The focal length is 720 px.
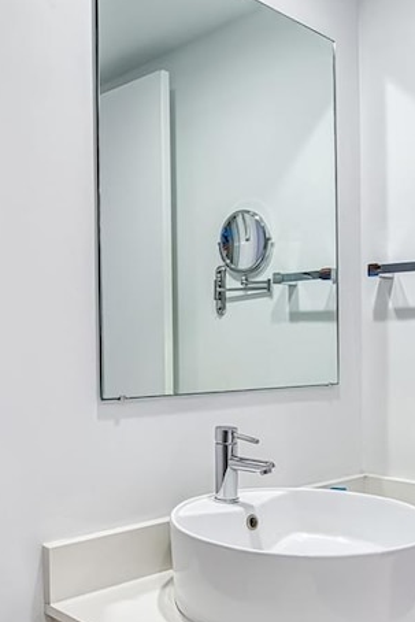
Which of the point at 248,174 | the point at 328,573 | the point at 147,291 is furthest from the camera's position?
the point at 248,174

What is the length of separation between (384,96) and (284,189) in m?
0.43

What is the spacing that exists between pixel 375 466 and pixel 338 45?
3.71 feet

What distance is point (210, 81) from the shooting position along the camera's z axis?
1.72 m

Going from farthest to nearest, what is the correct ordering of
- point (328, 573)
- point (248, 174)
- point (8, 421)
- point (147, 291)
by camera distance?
point (248, 174), point (147, 291), point (8, 421), point (328, 573)

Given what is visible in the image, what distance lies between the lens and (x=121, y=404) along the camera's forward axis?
4.68ft

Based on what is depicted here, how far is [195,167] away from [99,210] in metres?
0.32

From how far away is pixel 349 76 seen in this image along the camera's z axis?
2.10 metres

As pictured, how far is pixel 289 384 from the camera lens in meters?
1.80

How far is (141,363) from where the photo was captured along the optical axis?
146cm

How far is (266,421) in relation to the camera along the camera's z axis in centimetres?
173

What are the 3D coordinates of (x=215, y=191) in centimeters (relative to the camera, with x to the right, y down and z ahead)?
(2, -26, 170)

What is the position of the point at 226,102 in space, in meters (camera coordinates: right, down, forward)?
(0.04, -0.46, 1.75)

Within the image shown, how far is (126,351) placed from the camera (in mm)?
1438

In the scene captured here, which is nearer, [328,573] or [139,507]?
[328,573]

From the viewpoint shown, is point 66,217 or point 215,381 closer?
point 66,217

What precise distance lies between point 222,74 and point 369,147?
541 mm

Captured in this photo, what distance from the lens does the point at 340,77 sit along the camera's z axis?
2.06 metres

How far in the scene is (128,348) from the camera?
144 centimetres

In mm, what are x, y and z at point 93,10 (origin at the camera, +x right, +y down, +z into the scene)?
(-217, -555, 1473)

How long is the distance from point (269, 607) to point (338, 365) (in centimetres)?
99

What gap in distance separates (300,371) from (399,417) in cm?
33

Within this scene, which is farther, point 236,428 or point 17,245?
point 236,428
